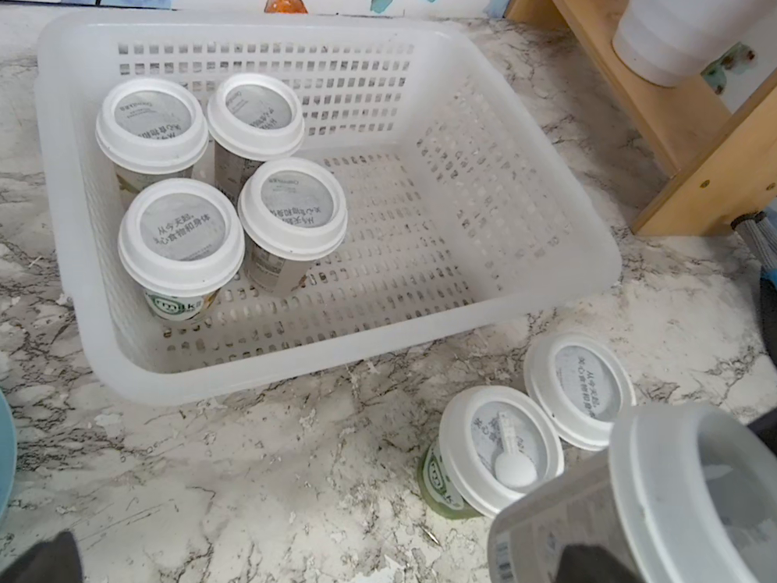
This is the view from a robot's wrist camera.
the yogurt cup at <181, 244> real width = 0.067 m.
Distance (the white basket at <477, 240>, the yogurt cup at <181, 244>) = 0.256 m.
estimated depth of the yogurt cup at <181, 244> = 0.293 m.
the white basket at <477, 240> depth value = 0.439 m.
